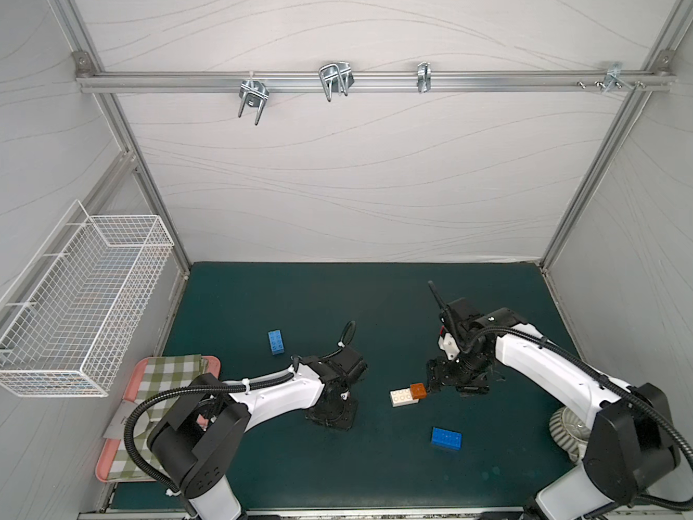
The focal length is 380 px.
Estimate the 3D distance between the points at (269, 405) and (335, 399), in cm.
18.9
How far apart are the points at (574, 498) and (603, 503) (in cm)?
5.9
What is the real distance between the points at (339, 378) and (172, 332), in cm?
62.8
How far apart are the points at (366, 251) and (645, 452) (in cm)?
88.1
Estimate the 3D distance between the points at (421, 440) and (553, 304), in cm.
60.8
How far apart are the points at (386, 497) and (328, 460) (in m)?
0.148
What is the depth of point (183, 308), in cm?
113.3
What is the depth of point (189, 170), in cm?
100.2
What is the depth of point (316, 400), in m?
0.639
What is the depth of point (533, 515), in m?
0.667
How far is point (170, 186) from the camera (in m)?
1.039
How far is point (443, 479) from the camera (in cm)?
82.4
